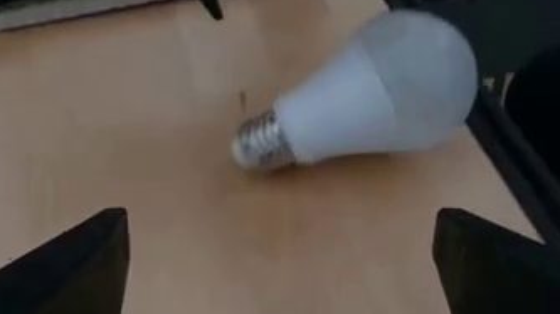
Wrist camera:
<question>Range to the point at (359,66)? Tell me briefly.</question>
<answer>Estimated at 20.2 cm.</answer>
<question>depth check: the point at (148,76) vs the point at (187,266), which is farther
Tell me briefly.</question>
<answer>The point at (148,76) is deeper.</answer>
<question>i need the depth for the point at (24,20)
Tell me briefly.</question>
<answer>About 29.4 cm.</answer>
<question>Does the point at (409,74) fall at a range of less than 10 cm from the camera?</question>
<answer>No.</answer>
